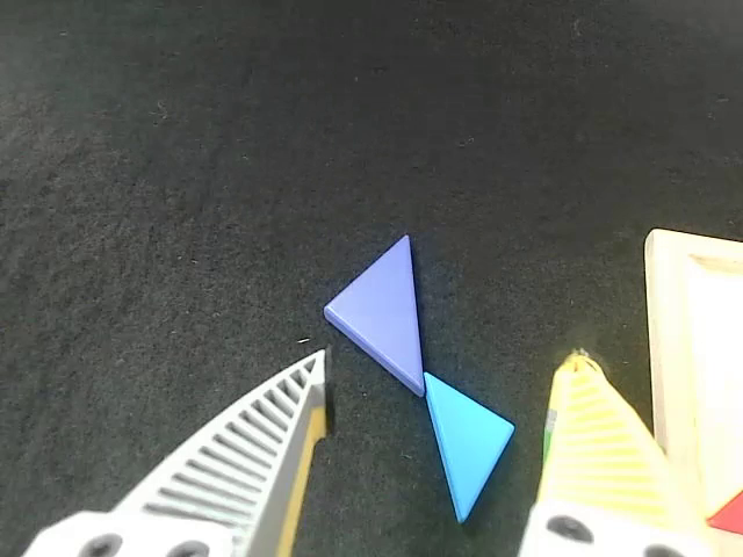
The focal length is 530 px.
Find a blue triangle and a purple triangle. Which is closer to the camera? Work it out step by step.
Blue triangle: pixel (467, 435), depth ≈ 17.3 cm
Purple triangle: pixel (382, 315), depth ≈ 19.3 cm
Depths: 17.3 < 19.3
Closer: blue triangle
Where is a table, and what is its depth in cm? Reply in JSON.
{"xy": [175, 139], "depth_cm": 25.2}
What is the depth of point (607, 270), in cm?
21.0
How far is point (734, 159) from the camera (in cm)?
23.5
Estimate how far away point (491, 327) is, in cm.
19.9
